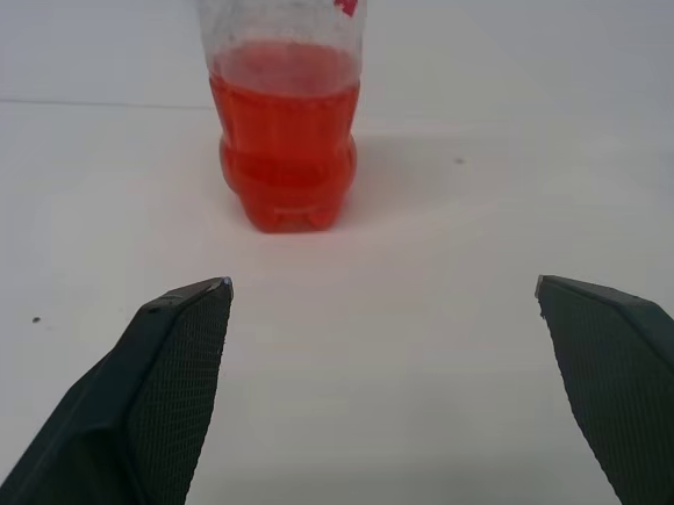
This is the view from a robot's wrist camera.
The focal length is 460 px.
closer to viewer point column 587, row 369 vs point column 292, row 175: Point column 587, row 369
range to point column 177, row 366: 73 millimeters
point column 174, row 360 depth from viewpoint: 72 millimeters
